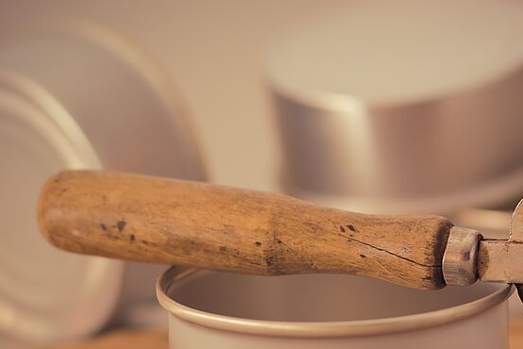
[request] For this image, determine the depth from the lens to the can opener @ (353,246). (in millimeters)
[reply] 481 mm
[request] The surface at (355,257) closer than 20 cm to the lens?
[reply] No
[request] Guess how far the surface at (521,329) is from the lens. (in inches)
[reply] 24.2 in
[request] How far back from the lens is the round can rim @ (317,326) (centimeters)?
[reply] 46.8 cm
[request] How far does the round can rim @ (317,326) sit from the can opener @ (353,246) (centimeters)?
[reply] 2.5 cm
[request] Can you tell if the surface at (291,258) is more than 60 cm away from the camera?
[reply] No
